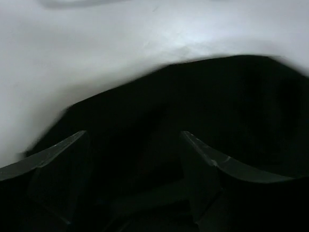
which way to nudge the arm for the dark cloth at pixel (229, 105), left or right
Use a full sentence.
In the photo, the dark cloth at pixel (229, 105) is found to the right of the gripper.
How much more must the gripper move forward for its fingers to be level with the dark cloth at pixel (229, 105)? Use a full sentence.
Counting only the direction the gripper points, the dark cloth at pixel (229, 105) is ahead of the jaw tips by 7.6cm.
